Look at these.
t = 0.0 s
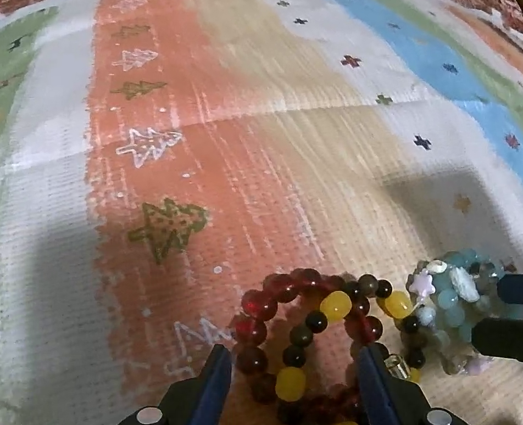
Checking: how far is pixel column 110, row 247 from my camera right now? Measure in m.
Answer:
Its depth is about 0.161 m.
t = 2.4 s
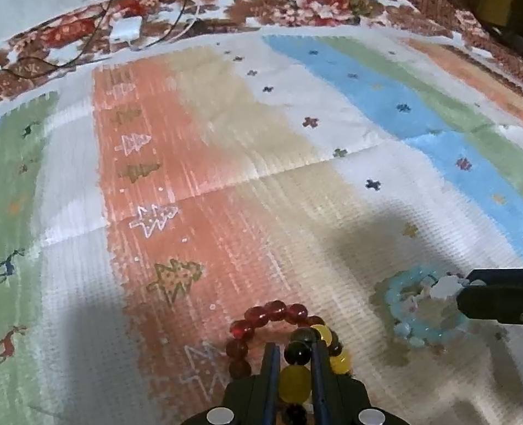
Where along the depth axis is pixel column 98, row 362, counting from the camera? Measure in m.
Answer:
Depth: 0.183 m.
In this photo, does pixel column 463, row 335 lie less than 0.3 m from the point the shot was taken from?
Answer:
Yes.
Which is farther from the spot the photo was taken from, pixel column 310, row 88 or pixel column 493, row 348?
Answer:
Pixel column 310, row 88, I'd say.
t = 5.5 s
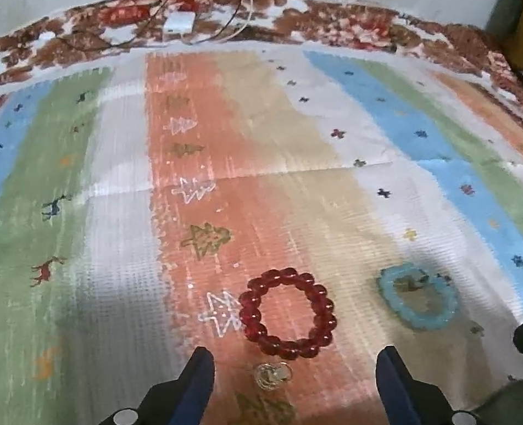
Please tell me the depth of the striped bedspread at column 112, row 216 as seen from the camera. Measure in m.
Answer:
Roughly 0.290 m.
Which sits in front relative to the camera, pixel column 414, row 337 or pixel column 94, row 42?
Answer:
Pretty sure it's pixel column 414, row 337.
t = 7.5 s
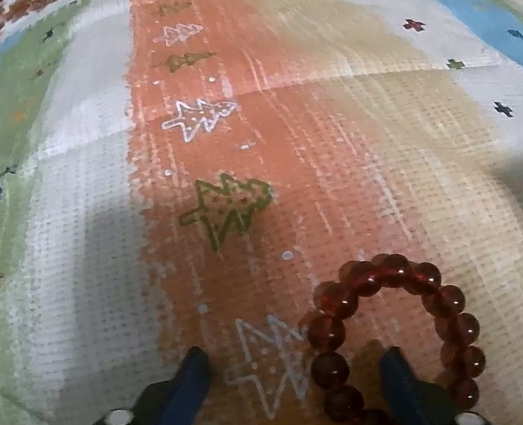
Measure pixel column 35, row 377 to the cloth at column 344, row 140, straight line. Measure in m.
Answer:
~0.184 m
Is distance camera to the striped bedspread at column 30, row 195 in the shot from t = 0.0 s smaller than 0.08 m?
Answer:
No.
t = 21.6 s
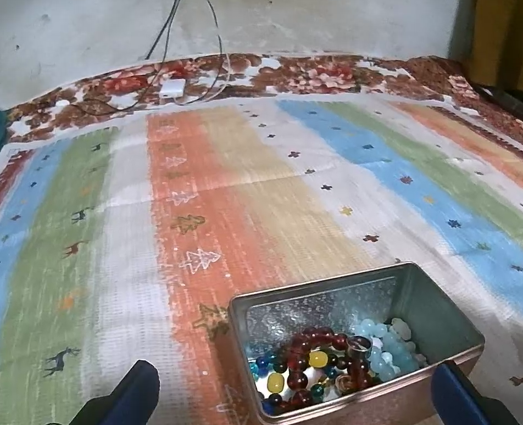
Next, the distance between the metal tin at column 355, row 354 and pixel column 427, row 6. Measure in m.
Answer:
Just about 1.478 m.
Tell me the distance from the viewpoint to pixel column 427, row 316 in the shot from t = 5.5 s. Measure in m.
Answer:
Roughly 0.240 m.
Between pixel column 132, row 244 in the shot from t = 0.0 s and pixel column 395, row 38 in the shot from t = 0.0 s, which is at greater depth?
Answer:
Probably pixel column 395, row 38 in the shot from t = 0.0 s.
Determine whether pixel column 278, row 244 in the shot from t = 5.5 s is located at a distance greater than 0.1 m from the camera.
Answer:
Yes.
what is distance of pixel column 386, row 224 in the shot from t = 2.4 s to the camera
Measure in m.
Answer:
Pixel column 386, row 224 in the shot from t = 2.4 s sits about 0.270 m away.
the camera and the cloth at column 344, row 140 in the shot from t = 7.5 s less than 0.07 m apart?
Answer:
No.
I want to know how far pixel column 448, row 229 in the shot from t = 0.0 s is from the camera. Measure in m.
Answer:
Depth: 0.193 m.
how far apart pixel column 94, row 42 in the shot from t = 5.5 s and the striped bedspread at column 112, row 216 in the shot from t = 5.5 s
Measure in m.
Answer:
The distance is about 0.599 m.
